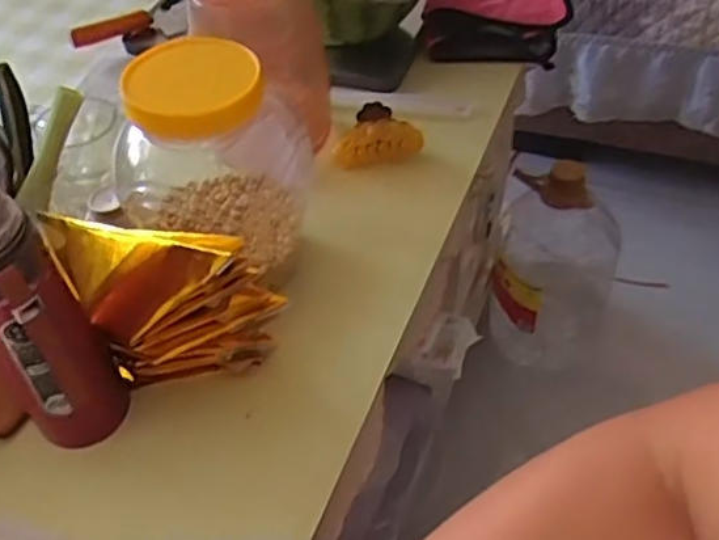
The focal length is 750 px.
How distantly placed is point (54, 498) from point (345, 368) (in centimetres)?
23.2

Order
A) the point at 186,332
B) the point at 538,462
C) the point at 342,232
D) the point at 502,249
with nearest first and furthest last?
the point at 538,462 → the point at 186,332 → the point at 342,232 → the point at 502,249

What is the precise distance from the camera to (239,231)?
60.9cm

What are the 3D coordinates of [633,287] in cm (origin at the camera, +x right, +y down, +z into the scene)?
(44.6, 2.9, 123.0)

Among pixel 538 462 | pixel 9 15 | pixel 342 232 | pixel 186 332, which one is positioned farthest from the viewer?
pixel 9 15

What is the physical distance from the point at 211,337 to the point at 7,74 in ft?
0.89

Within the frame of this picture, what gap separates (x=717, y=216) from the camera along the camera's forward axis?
4.430ft

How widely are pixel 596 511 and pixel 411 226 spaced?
0.35 metres

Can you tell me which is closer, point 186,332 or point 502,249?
point 186,332

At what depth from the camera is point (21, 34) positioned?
92.7cm

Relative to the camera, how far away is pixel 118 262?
1.695 feet

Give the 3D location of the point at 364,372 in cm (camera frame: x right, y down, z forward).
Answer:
(0.4, 8.2, 59.5)

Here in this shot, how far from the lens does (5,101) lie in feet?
1.91

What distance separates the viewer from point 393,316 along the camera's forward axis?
627mm

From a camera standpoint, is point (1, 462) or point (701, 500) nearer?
point (701, 500)

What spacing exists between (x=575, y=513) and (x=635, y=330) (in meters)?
0.90

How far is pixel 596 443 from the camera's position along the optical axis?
0.39 m

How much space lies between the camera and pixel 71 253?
545mm

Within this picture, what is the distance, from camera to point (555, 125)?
1.36 metres

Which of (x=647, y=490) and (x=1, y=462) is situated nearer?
(x=647, y=490)

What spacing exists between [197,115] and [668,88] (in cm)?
96.6

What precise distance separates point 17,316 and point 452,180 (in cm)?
41.7

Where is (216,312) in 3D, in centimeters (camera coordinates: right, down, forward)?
(-10.0, 3.0, 51.8)
